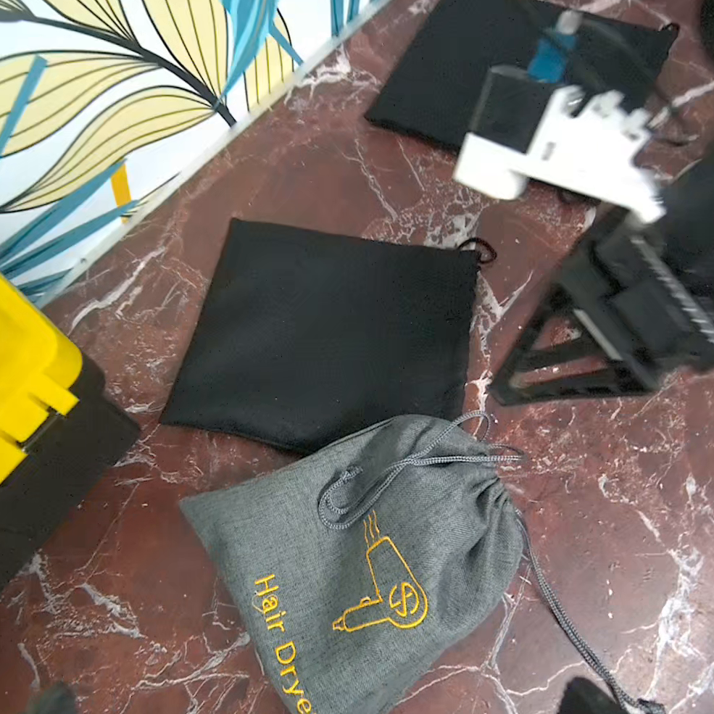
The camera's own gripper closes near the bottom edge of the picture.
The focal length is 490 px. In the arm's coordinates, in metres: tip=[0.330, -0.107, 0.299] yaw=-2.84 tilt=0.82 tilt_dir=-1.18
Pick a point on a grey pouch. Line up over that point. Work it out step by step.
Grey pouch: at (364, 547)
Spot straight below the gripper: (352, 641)
Gap right in the picture: about 0.009 m
Gap up in the picture: about 0.054 m
Picture right, in the arm's axes = (cos(yaw), sin(yaw)) = (cos(-2.84), sin(-2.84)) = (-0.955, -0.297)
Picture up, in the arm's axes = (-sin(yaw), cos(yaw)) = (0.297, -0.955)
Move = gap right * picture right + gap up * picture up = 0.009 * (-0.955, -0.297) + 0.054 * (0.297, -0.955) = (0.007, -0.054) m
New position = tip + move = (0.330, -0.107) + (0.007, -0.054) = (0.337, -0.161) m
Length of the move = sqrt(0.007^2 + (-0.054)^2) = 0.054 m
Lined up to begin with (within 0.02 m)? 0.054 >= 0.02, so no
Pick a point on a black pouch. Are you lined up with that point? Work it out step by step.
Black pouch: at (330, 336)
Spot straight below the gripper: (352, 641)
Gap right in the picture: about -0.014 m
Gap up in the picture: about 0.233 m
Picture right, in the arm's axes = (cos(yaw), sin(yaw)) = (cos(-2.84), sin(-2.84)) = (-0.955, -0.297)
Picture up, in the arm's axes = (-sin(yaw), cos(yaw)) = (0.297, -0.955)
Move = gap right * picture right + gap up * picture up = -0.014 * (-0.955, -0.297) + 0.233 * (0.297, -0.955) = (0.083, -0.218) m
New position = tip + move = (0.330, -0.107) + (0.083, -0.218) = (0.413, -0.325) m
Length of the move = sqrt(0.083^2 + (-0.218)^2) = 0.233 m
Lined up (within 0.02 m)? 0.233 >= 0.02, so no
